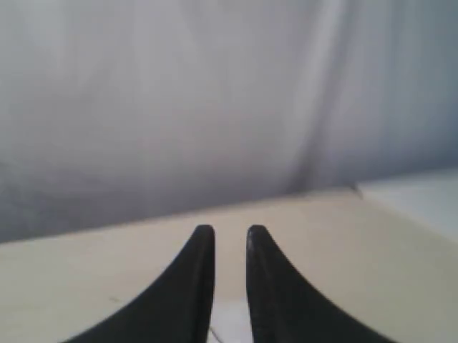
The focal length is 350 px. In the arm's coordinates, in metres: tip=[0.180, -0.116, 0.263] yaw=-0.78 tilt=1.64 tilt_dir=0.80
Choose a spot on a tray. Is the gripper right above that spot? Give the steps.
Tray: at (227, 323)
Where the gripper would land: below the image
Error right in the image ≈ 0.049 m
Error up in the image ≈ 0.299 m
Image right, in the arm's axes = (cos(yaw), sin(yaw)) = (cos(-0.78), sin(-0.78)) = (0.711, -0.703)
Image up, in the arm's axes = (-sin(yaw), cos(yaw)) = (0.703, 0.711)
Move = error right × image right + error up × image up = 0.049 × (0.711, -0.703) + 0.299 × (0.703, 0.711) = (0.245, 0.178) m
Goal = tip + move = (0.180, -0.116) + (0.245, 0.178) = (0.425, 0.062) m
Length of the move = √(0.245² + 0.178²) = 0.303 m
Lined up (within 0.02 m)? 0.303 ≥ 0.02, so no
